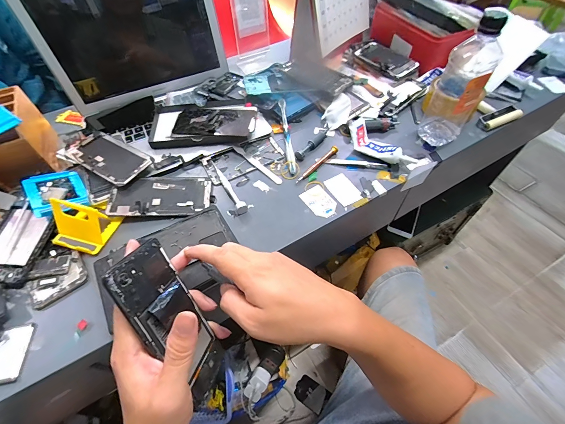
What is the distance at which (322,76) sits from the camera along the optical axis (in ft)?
1.906

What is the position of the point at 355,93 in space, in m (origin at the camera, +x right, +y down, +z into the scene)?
(0.151, -0.245, 0.572)

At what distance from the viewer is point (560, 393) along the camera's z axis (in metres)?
0.847

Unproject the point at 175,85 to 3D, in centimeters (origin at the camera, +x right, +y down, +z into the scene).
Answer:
(-23.0, -27.2, 59.4)

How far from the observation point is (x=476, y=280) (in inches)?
42.46

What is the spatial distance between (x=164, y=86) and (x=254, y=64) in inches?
9.66

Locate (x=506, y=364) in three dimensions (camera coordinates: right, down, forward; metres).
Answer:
(0.738, 0.500, 0.904)

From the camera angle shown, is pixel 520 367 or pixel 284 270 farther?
pixel 520 367

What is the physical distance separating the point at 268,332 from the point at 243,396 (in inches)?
22.40

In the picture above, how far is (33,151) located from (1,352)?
0.947 feet

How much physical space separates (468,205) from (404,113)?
0.575 metres

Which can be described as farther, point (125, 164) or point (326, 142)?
point (326, 142)

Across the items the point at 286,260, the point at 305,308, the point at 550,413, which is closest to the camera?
the point at 305,308

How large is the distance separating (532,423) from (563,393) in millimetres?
912

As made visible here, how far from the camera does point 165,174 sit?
48.3 centimetres

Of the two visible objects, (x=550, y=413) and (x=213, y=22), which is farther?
(x=550, y=413)

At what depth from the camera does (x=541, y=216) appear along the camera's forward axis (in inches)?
47.77

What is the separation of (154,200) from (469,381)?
49.4 centimetres

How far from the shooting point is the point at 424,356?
320 millimetres

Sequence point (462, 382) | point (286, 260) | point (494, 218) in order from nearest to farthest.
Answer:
point (286, 260) → point (462, 382) → point (494, 218)

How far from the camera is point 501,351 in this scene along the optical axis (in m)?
0.926

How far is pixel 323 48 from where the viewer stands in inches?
24.01

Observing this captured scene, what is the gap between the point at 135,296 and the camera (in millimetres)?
234
